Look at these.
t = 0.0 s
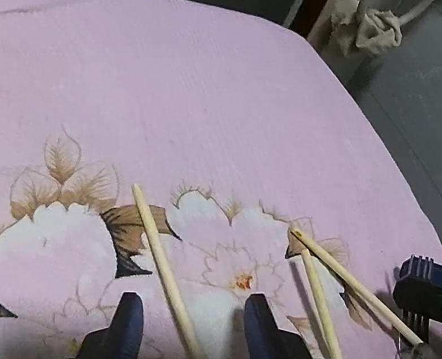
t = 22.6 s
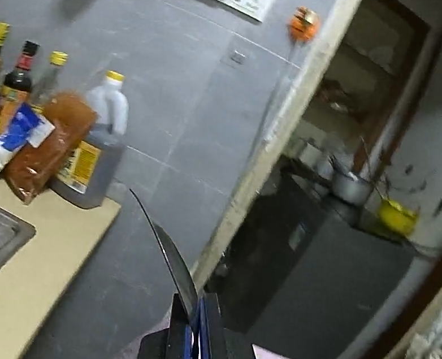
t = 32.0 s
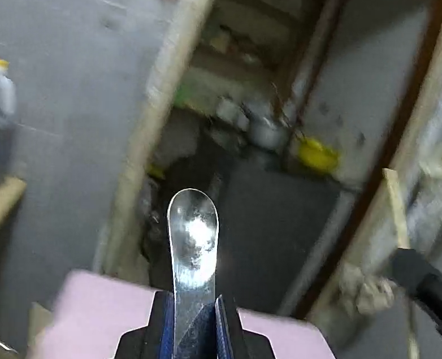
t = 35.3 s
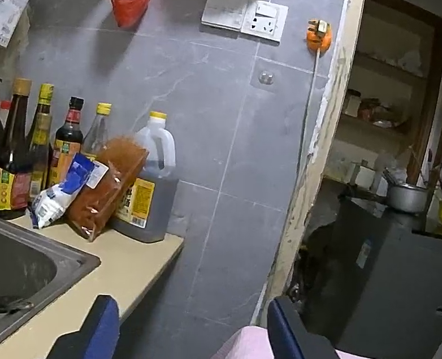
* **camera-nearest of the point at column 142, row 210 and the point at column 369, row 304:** point at column 142, row 210
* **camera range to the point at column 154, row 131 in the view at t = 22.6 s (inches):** 27
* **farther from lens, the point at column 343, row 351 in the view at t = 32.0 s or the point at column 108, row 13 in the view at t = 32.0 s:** point at column 343, row 351 in the view at t = 32.0 s
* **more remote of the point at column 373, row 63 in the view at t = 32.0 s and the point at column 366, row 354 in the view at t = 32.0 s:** point at column 373, row 63 in the view at t = 32.0 s
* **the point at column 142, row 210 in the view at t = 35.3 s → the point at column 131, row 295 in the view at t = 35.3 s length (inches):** 9
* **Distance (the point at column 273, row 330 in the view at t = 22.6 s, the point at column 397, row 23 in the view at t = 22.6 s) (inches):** 74
